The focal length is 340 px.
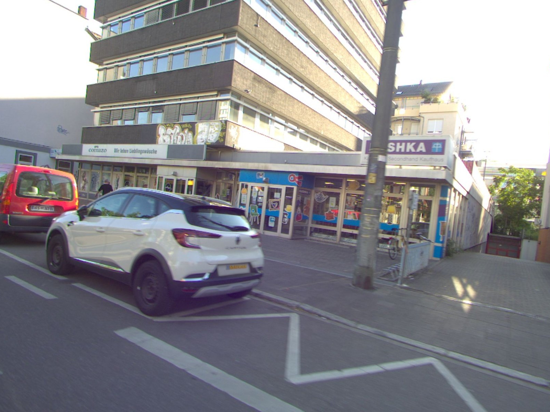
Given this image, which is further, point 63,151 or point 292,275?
point 63,151

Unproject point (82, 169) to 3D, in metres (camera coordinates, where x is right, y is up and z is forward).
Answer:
(-14.89, 2.71, 27.46)

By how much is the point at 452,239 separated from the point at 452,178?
10.4 feet

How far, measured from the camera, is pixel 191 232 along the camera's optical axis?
14.2 feet

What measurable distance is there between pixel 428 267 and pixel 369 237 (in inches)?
188

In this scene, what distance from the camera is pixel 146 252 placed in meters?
4.56

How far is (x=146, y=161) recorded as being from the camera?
20007 millimetres

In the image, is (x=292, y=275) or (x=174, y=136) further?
(x=174, y=136)

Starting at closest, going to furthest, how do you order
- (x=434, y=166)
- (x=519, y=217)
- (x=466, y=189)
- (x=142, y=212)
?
1. (x=142, y=212)
2. (x=434, y=166)
3. (x=466, y=189)
4. (x=519, y=217)

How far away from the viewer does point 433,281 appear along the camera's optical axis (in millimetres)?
8466

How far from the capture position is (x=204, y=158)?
57.6 ft

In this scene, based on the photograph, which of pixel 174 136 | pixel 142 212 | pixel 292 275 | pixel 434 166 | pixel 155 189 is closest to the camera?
pixel 142 212

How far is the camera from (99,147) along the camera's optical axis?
77.0 ft

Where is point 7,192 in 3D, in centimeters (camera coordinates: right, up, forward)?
(-579, 27, 777)

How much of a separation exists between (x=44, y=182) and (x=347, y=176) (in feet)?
31.5

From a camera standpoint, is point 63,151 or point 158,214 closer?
point 158,214

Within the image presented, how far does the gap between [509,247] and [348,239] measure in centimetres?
3038

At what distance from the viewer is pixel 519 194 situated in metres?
40.8

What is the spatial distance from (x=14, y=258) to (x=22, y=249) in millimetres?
1138

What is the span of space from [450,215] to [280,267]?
24.8 feet

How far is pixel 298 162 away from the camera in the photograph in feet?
51.7

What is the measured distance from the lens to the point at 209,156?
19.3 metres

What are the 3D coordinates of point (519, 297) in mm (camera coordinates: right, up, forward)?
(5687, -2039, 7497)
